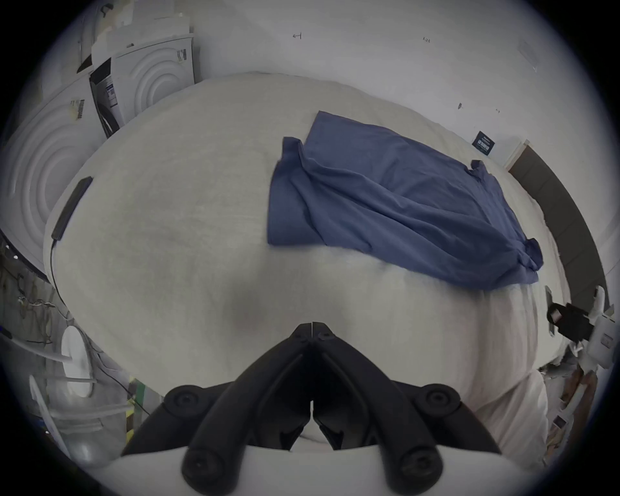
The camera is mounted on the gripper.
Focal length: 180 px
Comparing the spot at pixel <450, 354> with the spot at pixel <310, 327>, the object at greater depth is the spot at pixel <450, 354>.
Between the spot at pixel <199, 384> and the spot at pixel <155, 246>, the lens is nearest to the spot at pixel <199, 384>.
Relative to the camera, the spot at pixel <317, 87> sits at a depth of 52.9 cm.
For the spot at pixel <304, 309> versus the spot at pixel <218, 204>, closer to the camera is the spot at pixel <304, 309>.
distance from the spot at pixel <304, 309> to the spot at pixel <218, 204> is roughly 14.6 cm
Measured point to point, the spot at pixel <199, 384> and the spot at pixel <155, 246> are 14.6 cm apart.
